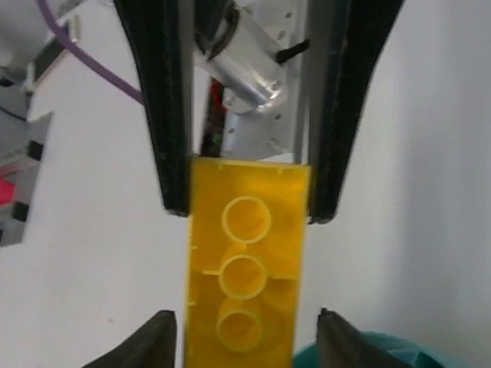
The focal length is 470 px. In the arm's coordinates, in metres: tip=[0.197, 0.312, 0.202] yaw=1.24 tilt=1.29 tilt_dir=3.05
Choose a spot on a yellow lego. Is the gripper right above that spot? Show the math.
Yellow lego: pixel (247, 206)
Where the gripper would land: (245, 322)
Error right in the image ≈ 0.022 m
Error up in the image ≈ 0.023 m
Image right, in the arm's axes = (cos(yaw), sin(yaw)) = (cos(1.24), sin(1.24)) = (0.325, 0.946)
Image up, in the arm's axes = (-sin(yaw), cos(yaw)) = (-0.946, 0.325)
Move = error right × image right + error up × image up = 0.022 × (0.325, 0.946) + 0.023 × (-0.946, 0.325) = (-0.015, 0.028) m
Target = tip + move = (0.197, 0.312) + (-0.015, 0.028) = (0.182, 0.340) m
Length of the move = √((-0.015)² + 0.028²) = 0.032 m
Lined up (within 0.02 m)? 0.032 ≥ 0.02, so no
